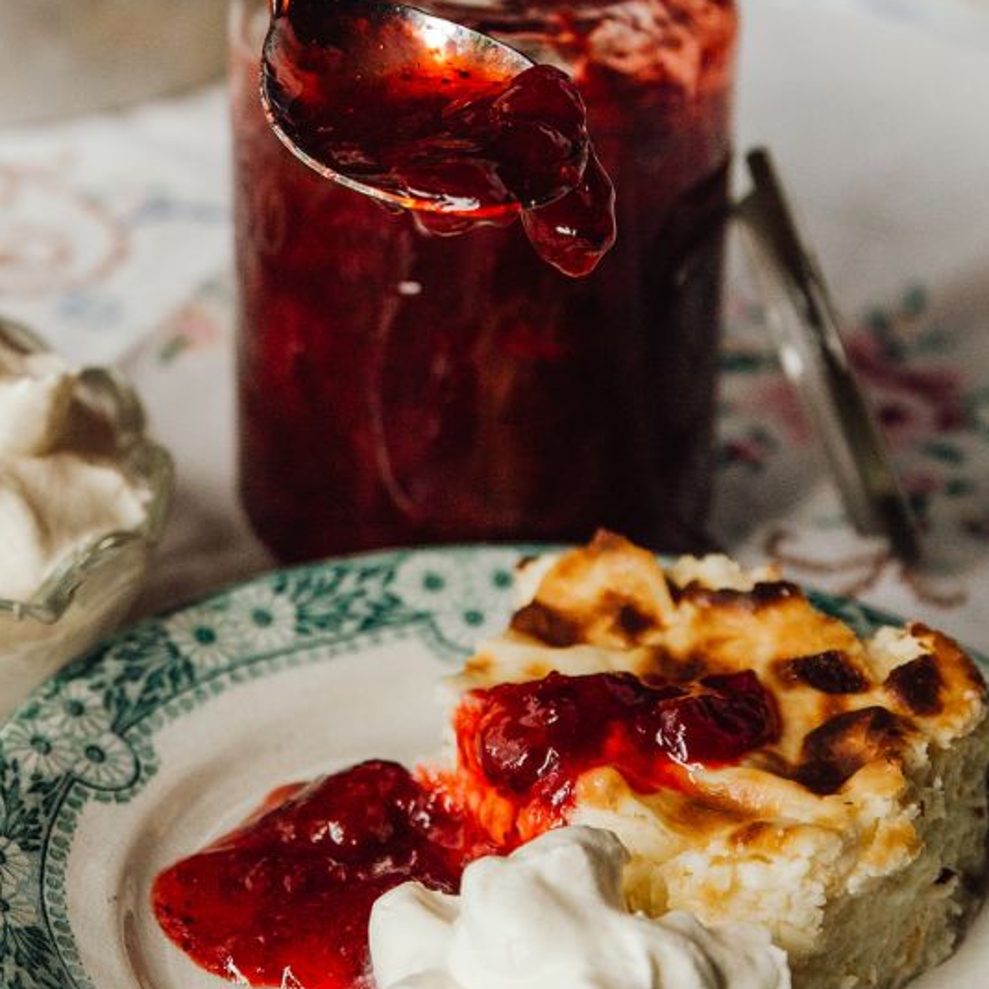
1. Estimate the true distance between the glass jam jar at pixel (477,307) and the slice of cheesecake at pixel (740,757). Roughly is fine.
Roughly 11 cm.
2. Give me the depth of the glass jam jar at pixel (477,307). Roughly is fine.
Somewhere near 75 cm.
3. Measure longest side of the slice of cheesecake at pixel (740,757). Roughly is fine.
Roughly 8 cm at its longest.
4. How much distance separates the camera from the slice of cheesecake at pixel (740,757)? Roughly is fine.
Approximately 67 cm.
